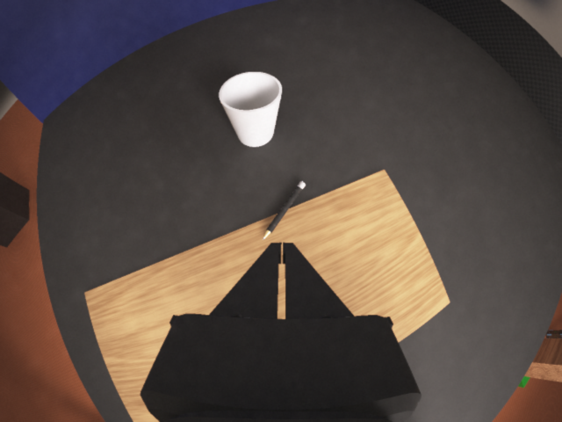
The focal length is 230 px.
Relative to the hand, does the cup at pixel [252, 98] fall on the left or right? left
how far to strafe and how far to raise or lower to aim at the point at [378, 254]
In centimetres, please. Digits only. Count left and up as positive. (-12.2, -5.9)
From the wrist cam's point of view, where is the point at [72, 179] relative to the gripper's aim, horizontally and vertically? In centimetres, please. Digits only. Use signs: + is left and up. (+39.3, +3.7)
Compute the lateral displacement of the pen at pixel [284, 209] from the center of the fingertips. In centimetres, please. Digits only. Positive means left. -0.2
How big is the sideways gap from the hand to the point at [332, 101], and which way? In centimetres, please. Digits only. Count left as positive. -8.4
For the hand to aim right at the cup at pixel [252, 98], up or down according to its camera? up
Camera frame question: should the TCP go up or down to point at the point at [332, 101]? up
